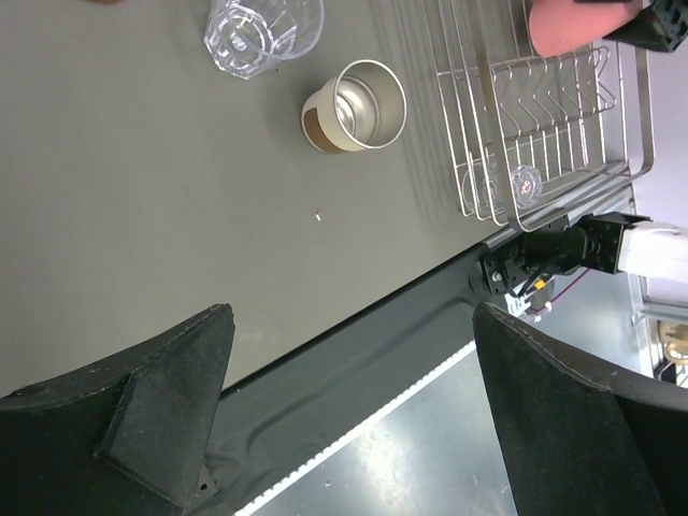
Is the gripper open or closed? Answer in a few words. The gripper is open.
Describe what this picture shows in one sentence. A robot gripper's two dark fingers are seen over the edge of a grey table holding a clear cup, a beige and brown cup with a metallic inside, and a metal wire rack with a pink item at its top.
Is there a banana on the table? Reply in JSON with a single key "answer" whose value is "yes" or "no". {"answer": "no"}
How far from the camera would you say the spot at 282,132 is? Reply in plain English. That's 41.8 cm.
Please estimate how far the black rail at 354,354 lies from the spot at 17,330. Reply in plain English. Best guess: 31.2 cm.
